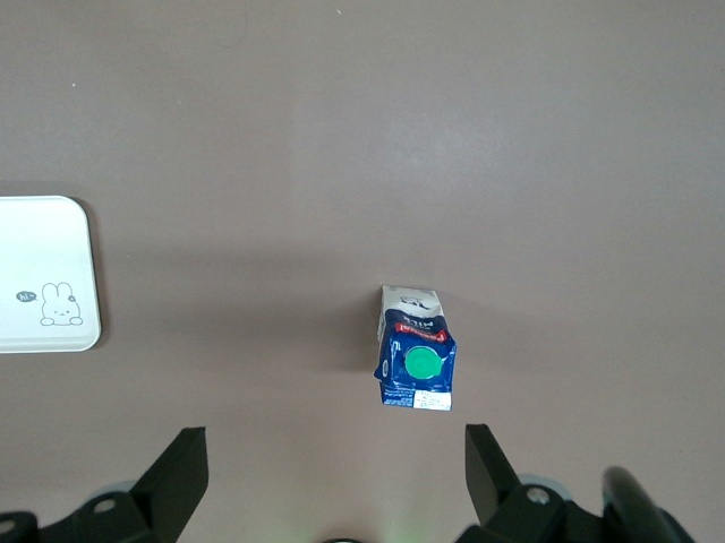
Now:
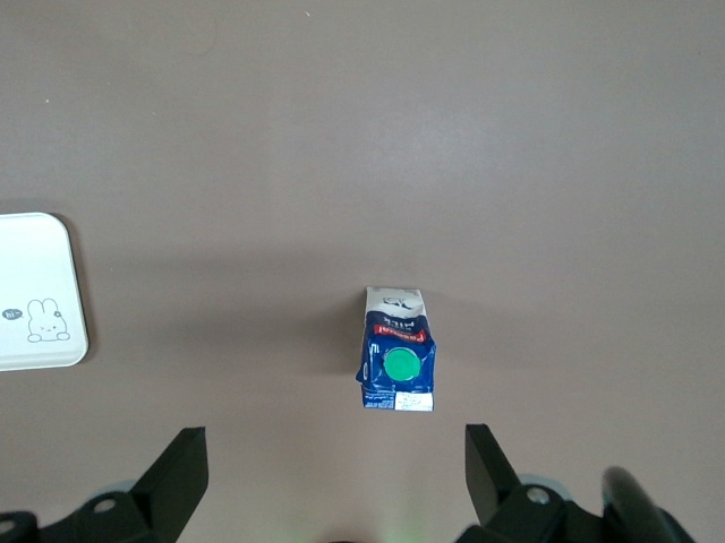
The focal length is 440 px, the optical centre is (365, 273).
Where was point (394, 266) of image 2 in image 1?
[411, 266]
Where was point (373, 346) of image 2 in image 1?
[394, 344]
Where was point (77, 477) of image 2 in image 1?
[82, 464]
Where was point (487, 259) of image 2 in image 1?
[503, 263]
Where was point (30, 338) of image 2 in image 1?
[42, 322]
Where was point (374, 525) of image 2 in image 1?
[377, 523]
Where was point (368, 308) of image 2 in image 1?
[386, 306]
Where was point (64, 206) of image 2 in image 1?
[84, 191]
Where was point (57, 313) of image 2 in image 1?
[71, 298]
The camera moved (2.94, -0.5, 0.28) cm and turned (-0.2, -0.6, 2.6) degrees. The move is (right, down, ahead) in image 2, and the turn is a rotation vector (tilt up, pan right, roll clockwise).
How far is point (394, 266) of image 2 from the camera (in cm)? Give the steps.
In image 1: (411, 266)
Lens distortion: small
Corrected for the turn = (411, 266) rotated by (0.2, 0.6, -2.6) degrees = (415, 262)
Disparity in x = 415 - 394 = 21 px
Pixels from centre = 415 - 365 = 50 px
Depth = (focal length · move right - pixels from centre · move ahead) / disparity = (440 · 2.94 - 50 · 0.28) / 21 = (1293.6 - 14) / 21 = 1279.6 / 21 = 60.9 cm
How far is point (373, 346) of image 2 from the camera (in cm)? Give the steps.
In image 1: (394, 344)
Lens distortion: small
Corrected for the turn = (394, 344) rotated by (0.2, 0.6, -2.6) degrees = (402, 341)
Disparity in x = 402 - 373 = 29 px
Pixels from centre = 402 - 365 = 37 px
Depth = (focal length · move right - pixels from centre · move ahead) / disparity = (440 · 2.94 - 37 · 0.28) / 29 = (1293.6 - 10.36) / 29 = 1283.24 / 29 = 44.2 cm
